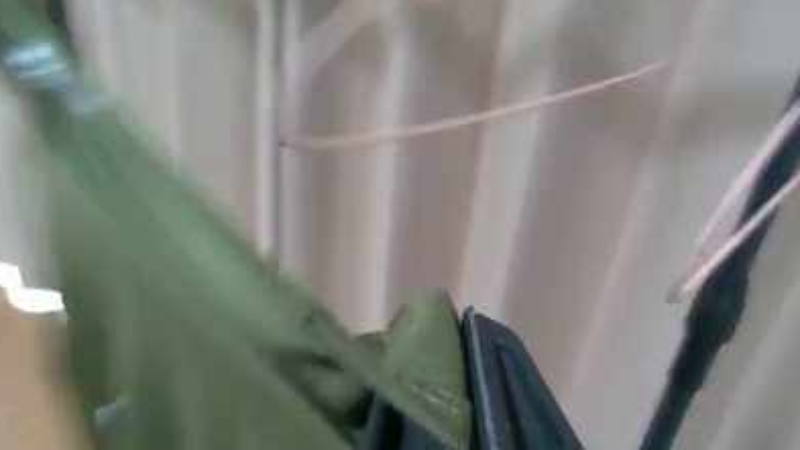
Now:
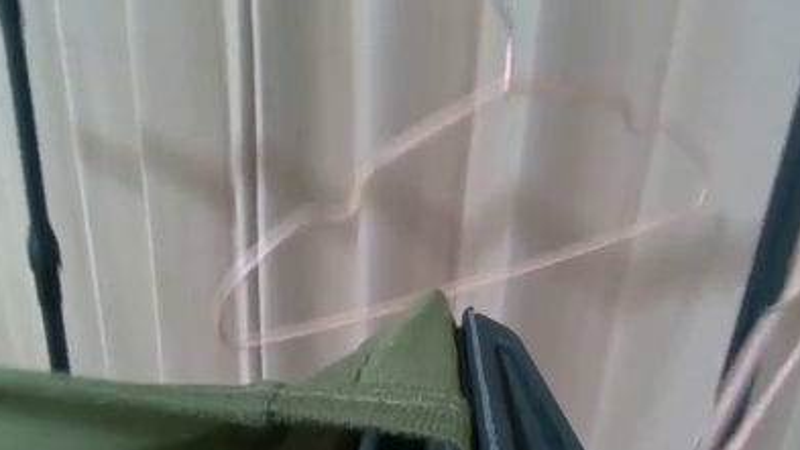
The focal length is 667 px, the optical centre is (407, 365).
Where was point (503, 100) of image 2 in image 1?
out of view
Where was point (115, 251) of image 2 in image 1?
[134, 72]
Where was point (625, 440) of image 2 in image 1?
[636, 290]
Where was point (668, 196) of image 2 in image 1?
[713, 38]
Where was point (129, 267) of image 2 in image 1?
[149, 91]
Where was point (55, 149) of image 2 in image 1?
out of view
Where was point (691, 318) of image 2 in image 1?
[716, 170]
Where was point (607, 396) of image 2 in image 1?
[624, 245]
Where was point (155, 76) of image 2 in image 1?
out of view
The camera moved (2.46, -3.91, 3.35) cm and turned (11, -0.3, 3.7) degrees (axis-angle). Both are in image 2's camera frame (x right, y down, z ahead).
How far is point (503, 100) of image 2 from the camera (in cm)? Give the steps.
Same point in image 1: out of view, so can't triangulate
Estimated depth ≈ 65.5 cm
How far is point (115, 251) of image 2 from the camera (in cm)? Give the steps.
Same point in image 1: (134, 72)
Lens distortion: small
With the camera's turn undone = (134, 72) rotated by (-11, 0.3, -3.7) degrees = (141, 231)
Shift in x = 141 - 115 = 26 px
Pixels from centre = 141 - 407 = -266 px
Depth = (focal length * move right - pixels from centre * move ahead) / shift = (667 * 2.46 - (-266) * 3.35) / 26 = (1640.82 - (-891.1)) / 26 = 2531.92 / 26 = 97.4 cm
